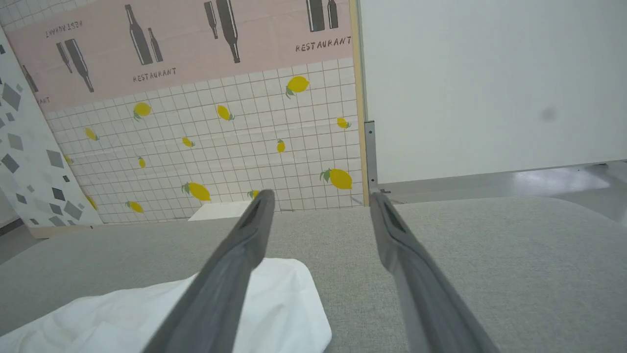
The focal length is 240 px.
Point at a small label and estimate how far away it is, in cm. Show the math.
Location: (312, 45)
Edges: (295, 48), (350, 40)
Apparent size = sqrt((350 - 295)^2 + (48 - 40)^2) = 56 px
True size ≈ 17.1 cm
Distance = focal length * true size / apparent size = 240 * 17.1 / 56 = 73.3 cm
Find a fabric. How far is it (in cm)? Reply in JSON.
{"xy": [527, 251], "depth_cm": 27.0}
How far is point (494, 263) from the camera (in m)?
0.26
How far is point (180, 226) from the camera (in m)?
0.46
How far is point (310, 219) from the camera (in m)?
0.41
